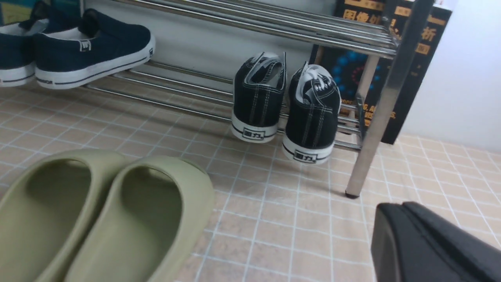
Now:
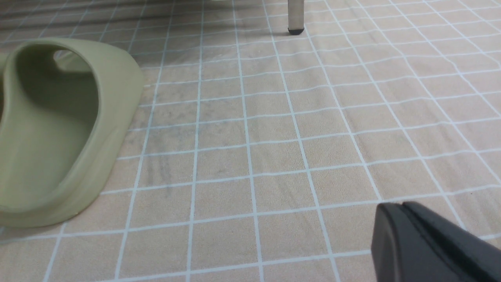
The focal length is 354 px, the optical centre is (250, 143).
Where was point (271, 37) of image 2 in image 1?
[329, 194]
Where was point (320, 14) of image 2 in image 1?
[377, 183]
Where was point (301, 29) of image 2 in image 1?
[358, 195]
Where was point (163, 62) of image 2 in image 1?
[232, 190]
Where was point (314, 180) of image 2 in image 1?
out of view
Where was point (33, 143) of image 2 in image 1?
[114, 245]
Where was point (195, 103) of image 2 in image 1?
[249, 242]
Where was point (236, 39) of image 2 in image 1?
[298, 185]
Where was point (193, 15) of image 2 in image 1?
[267, 148]
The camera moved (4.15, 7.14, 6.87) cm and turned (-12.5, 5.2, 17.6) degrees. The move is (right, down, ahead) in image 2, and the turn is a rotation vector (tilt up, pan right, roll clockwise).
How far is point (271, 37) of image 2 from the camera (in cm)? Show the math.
Same point in image 1: (329, 194)
Lens distortion: small
Corrected for the turn = (329, 194) rotated by (12.5, -5.2, -17.6) degrees = (296, 96)
Disparity in y = 96 - 37 = 59 px
Pixels from centre = 96 - 143 = -47 px
Depth = (focal length * move down - pixels from centre * move ahead) / disparity = (354 * 7.14 - (-47) * 6.87) / 59 = (2527.56 - (-322.89)) / 59 = 2850.45 / 59 = 48.3 cm
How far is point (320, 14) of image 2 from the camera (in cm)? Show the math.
Same point in image 1: (377, 183)
Lens distortion: small
Corrected for the turn = (377, 183) rotated by (12.5, -5.2, -17.6) degrees = (338, 72)
Disparity in y = 72 - 14 = 58 px
Pixels from centre = 72 - 143 = -71 px
Depth = (focal length * move down - pixels from centre * move ahead) / disparity = (354 * 7.14 - (-71) * 6.87) / 58 = (2527.56 - (-487.77)) / 58 = 3015.33 / 58 = 52.0 cm
